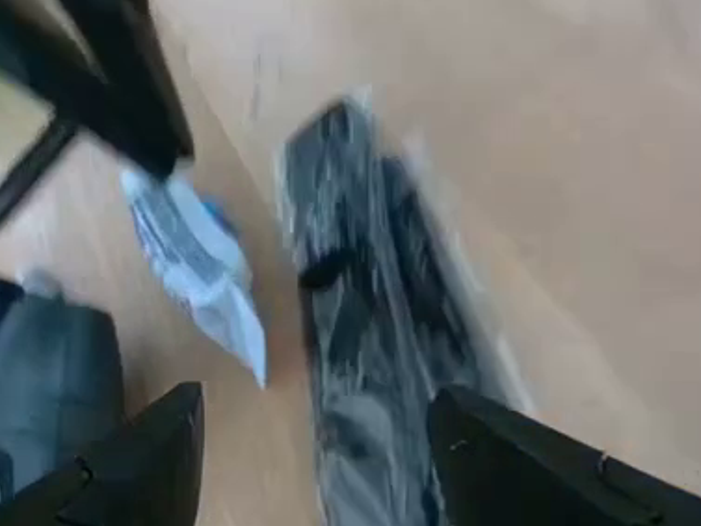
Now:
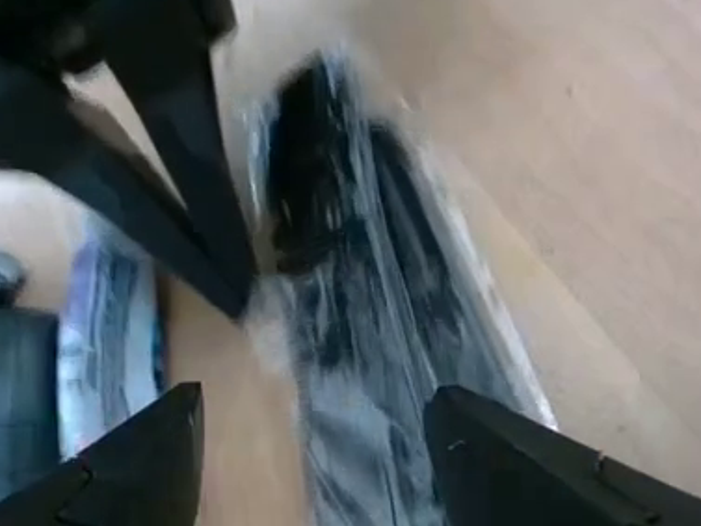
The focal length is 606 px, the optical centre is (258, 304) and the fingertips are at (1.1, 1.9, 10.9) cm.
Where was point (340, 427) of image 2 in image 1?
[348, 417]
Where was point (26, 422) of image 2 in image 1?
[79, 401]
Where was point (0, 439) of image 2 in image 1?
[54, 416]
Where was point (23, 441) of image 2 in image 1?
[74, 418]
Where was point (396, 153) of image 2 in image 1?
[404, 185]
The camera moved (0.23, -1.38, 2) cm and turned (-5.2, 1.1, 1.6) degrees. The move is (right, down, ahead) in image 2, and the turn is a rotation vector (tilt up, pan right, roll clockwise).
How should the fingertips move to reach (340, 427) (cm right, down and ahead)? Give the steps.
In image 1: (348, 417)
Lens distortion: small
With the camera's turn undone = (348, 417) rotated by (5.2, -1.1, -1.6) degrees = (337, 358)
Disparity in y = 358 − 427 = -69 px
Pixels from centre = 358 − 304 = 54 px
Depth = (focal length × move down − pixels from centre × move ahead) / disparity = (606 × (-1.38) − 54 × 2) / (-69) = (-836.28 − 108) / (-69) = -944.28 / (-69) = 13.7 cm
Right of the camera = (x − centre x) × depth / focal length = (340 − 258) × 13.7 / 606 = 1.9 cm
Down from the camera = (y − centre y) × depth / focal length = (427 − 304) × 13.7 / 606 = 2.8 cm
From the fingertips = (right, down, depth) − fingertips = (1.9, 2.8, 13.7) − (1.1, 1.9, 10.9) = (0.8, 0.9, 2.8) cm
Is that point where the fingertips would close? no
